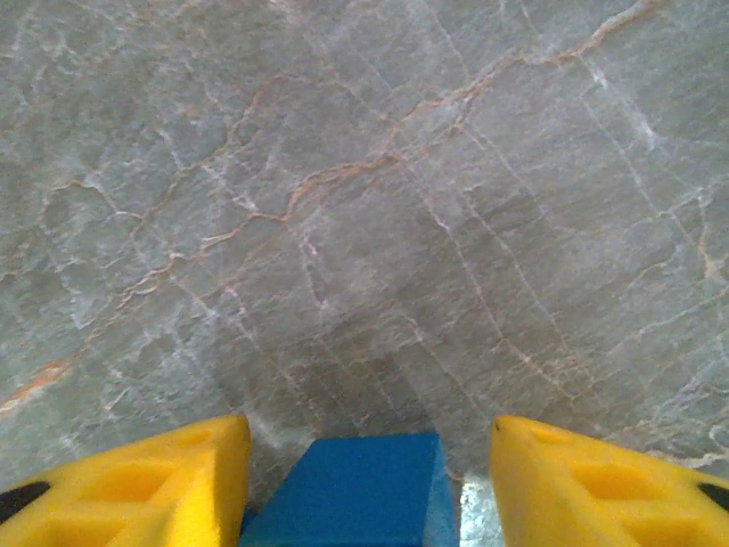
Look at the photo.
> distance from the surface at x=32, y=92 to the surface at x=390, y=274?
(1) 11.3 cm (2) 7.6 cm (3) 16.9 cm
1
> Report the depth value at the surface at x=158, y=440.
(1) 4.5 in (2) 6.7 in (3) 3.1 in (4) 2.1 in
3
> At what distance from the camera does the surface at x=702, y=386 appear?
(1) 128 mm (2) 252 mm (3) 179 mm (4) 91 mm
4
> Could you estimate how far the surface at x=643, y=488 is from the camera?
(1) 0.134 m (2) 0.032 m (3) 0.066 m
3
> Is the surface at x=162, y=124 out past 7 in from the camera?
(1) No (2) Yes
1
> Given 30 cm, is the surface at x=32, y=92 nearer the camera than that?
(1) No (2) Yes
2
